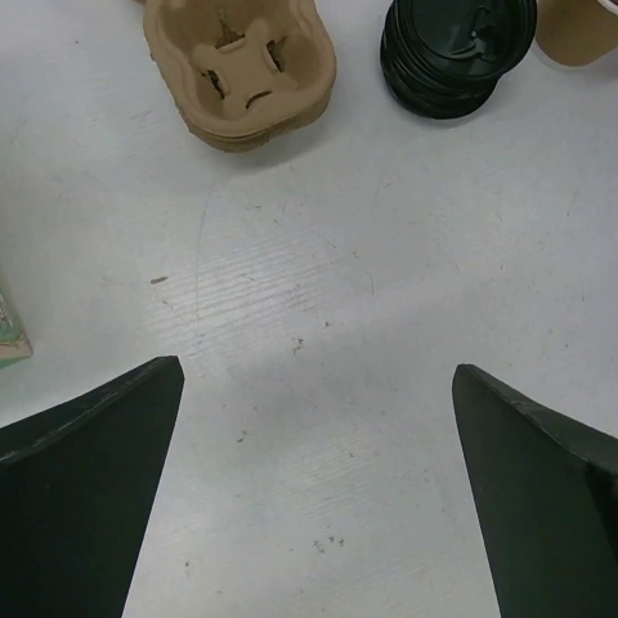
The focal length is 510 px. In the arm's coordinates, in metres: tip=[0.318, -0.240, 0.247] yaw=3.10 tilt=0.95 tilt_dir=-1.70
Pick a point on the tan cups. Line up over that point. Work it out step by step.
Tan cups: pixel (587, 32)
Going straight down, the gripper lands at: (293, 356)
Gap right in the picture ≈ 0.204 m
Gap up in the picture ≈ 0.231 m
Picture right, in the arm's axes = (cos(yaw), sin(yaw)) = (cos(3.10), sin(3.10)) = (-0.999, 0.042)
Picture up, in the arm's axes = (-sin(yaw), cos(yaw)) = (-0.042, -0.999)
Move = gap right × picture right + gap up × picture up = 0.204 × (-0.999, 0.042) + 0.231 × (-0.042, -0.999) = (-0.213, -0.222) m
New position = tip + move = (0.318, -0.240) + (-0.213, -0.222) = (0.105, -0.462) m
Length of the move = √((-0.213)² + (-0.222)²) = 0.308 m
Lined up to begin with (within 0.02 m)? 0.308 ≥ 0.02, so no
